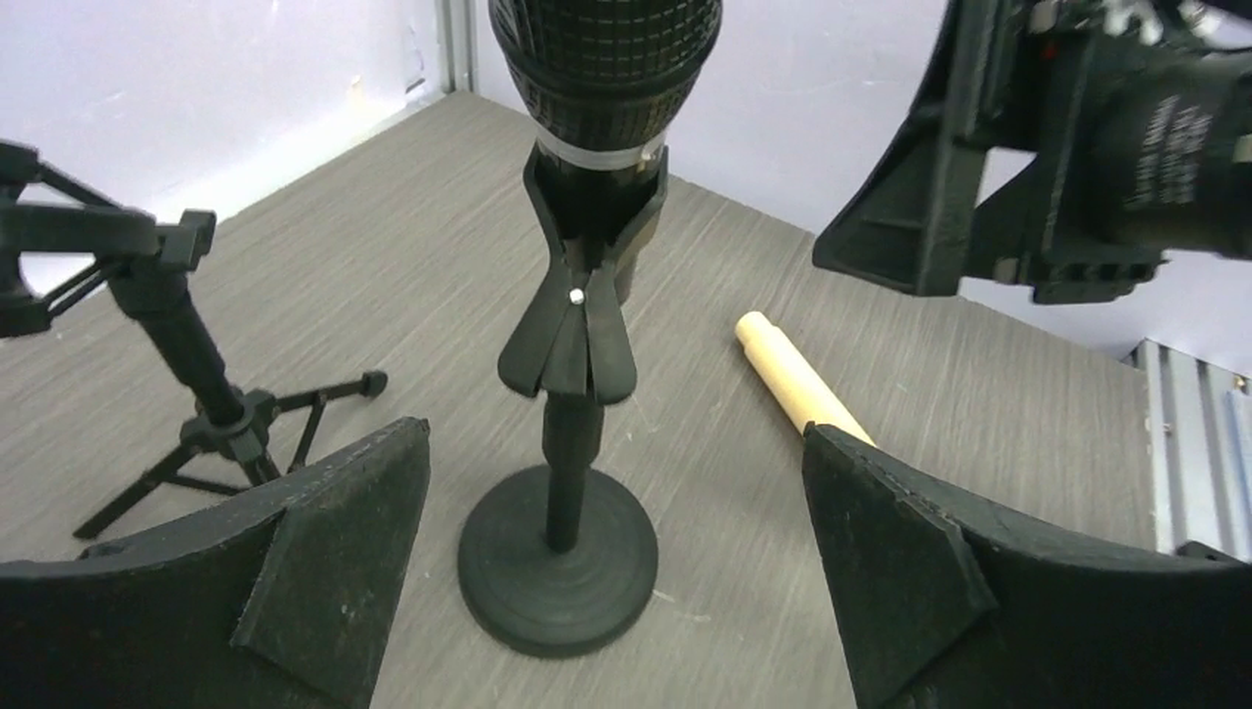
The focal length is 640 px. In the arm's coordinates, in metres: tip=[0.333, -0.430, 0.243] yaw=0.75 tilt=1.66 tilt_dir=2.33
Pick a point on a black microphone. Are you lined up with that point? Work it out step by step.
Black microphone: at (606, 61)
Spot straight below the gripper: below the picture
Offset right in the picture: about -0.009 m
Offset up in the picture: about 0.036 m
Picture right, in the arm's axes = (cos(yaw), sin(yaw)) = (cos(0.75), sin(0.75)) = (0.732, 0.682)
Picture up, in the arm's axes = (-sin(yaw), cos(yaw)) = (-0.682, 0.732)
Move = offset right * picture right + offset up * picture up = -0.009 * (0.732, 0.682) + 0.036 * (-0.682, 0.732) = (-0.031, 0.020) m
Goal = tip + move = (0.333, -0.430) + (-0.031, 0.020) = (0.302, -0.410) m
Distance to move = sqrt((-0.031)^2 + 0.020^2) = 0.037 m
Lined up (within 0.02 m)? 0.037 >= 0.02, so no
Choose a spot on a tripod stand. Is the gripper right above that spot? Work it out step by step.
Tripod stand: at (192, 371)
Spot straight below the gripper: below the picture
Offset right in the picture: about -0.164 m
Offset up in the picture: about 0.083 m
Picture right, in the arm's axes = (cos(yaw), sin(yaw)) = (cos(0.75), sin(0.75)) = (0.732, 0.682)
Picture up, in the arm's axes = (-sin(yaw), cos(yaw)) = (-0.682, 0.732)
Move = offset right * picture right + offset up * picture up = -0.164 * (0.732, 0.682) + 0.083 * (-0.682, 0.732) = (-0.177, -0.051) m
Goal = tip + move = (0.333, -0.430) + (-0.177, -0.051) = (0.156, -0.481) m
Distance to move = sqrt((-0.177)^2 + (-0.051)^2) = 0.184 m
Lined up (within 0.02 m)? 0.184 >= 0.02, so no
